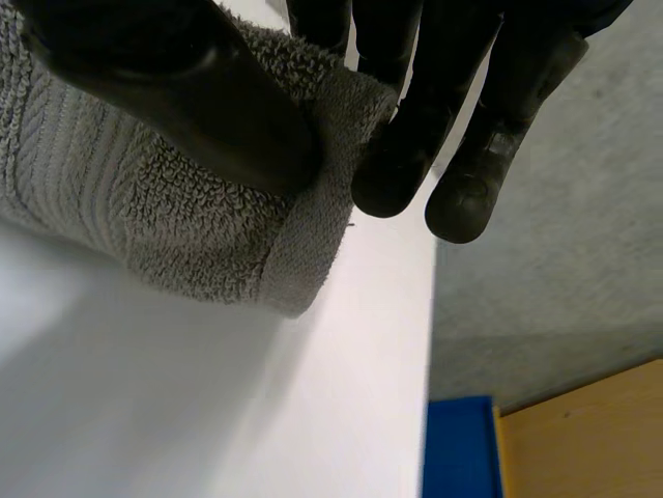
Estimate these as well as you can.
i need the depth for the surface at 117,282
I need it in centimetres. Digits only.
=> 20.3
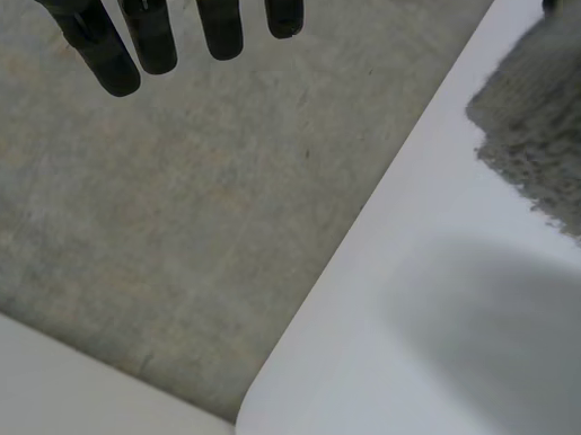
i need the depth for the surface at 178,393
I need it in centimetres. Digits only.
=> 59.0
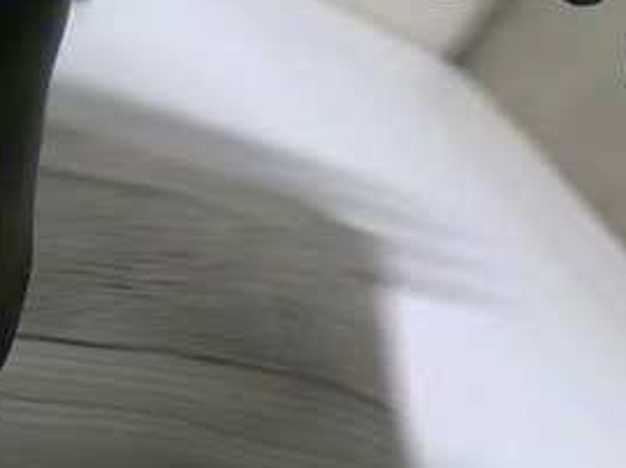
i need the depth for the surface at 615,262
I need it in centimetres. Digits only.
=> 68.6
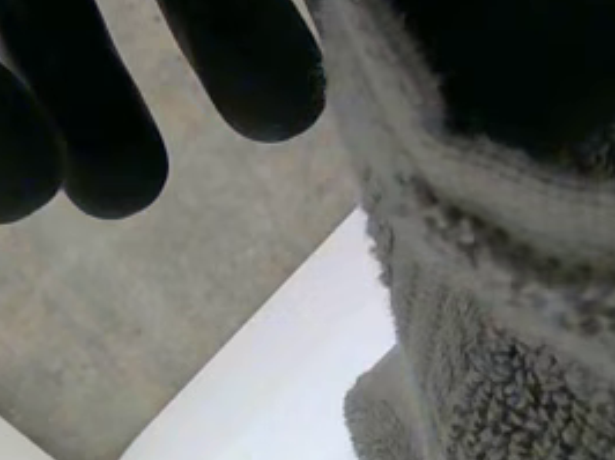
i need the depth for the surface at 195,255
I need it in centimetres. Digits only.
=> 68.2
